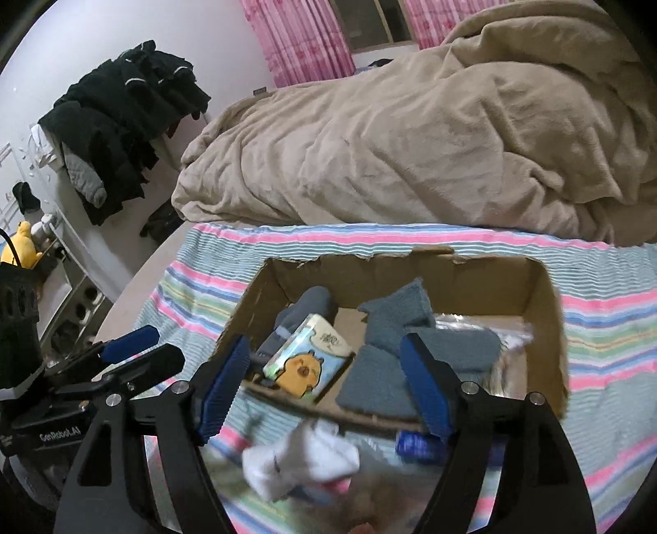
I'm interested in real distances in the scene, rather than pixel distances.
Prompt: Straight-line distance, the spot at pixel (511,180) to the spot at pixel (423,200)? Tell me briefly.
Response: Estimated: 11.2 cm.

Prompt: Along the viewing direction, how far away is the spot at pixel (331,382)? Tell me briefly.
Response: Approximately 20.3 cm.

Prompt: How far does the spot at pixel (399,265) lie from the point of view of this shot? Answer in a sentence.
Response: I'd say 19.6 cm.

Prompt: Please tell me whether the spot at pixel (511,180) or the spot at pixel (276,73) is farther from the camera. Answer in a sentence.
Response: My answer is the spot at pixel (276,73).

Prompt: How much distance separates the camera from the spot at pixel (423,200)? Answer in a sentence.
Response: It's 28.0 cm away.

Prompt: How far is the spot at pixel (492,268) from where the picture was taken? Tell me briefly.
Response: Close to 16.1 cm.

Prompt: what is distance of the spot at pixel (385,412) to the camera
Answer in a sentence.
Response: The spot at pixel (385,412) sits about 13.9 cm away.

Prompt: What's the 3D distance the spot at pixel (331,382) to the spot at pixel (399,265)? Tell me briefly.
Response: Straight line: 11.5 cm.

